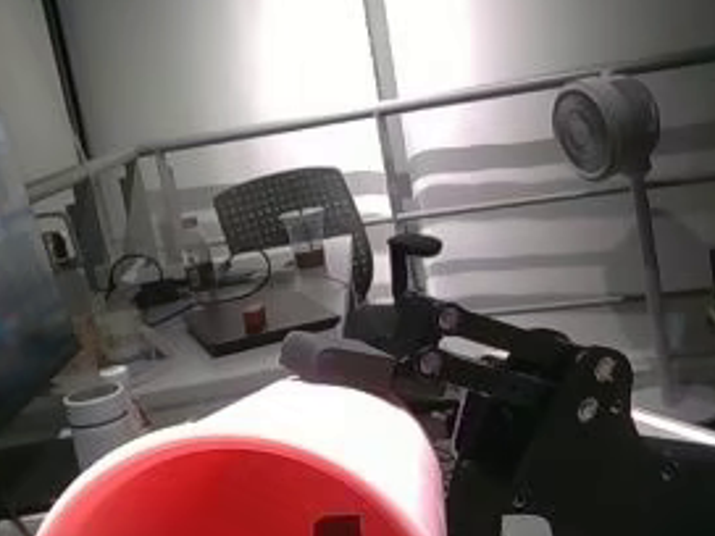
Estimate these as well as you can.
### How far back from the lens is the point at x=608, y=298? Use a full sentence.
The z-distance from the camera to the point at x=608, y=298 is 3254mm.

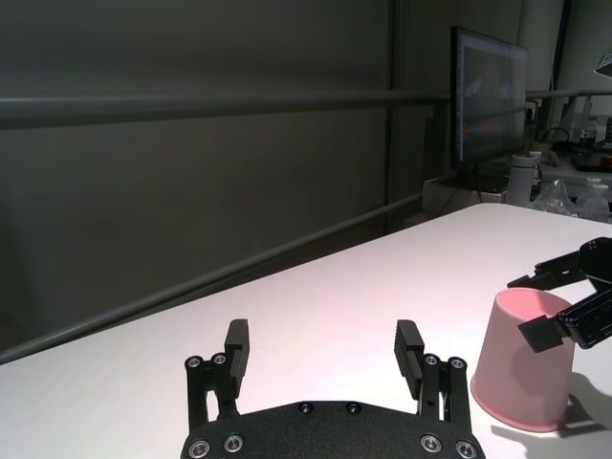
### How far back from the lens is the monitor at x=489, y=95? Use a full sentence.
The z-distance from the camera to the monitor at x=489, y=95 is 1133mm.

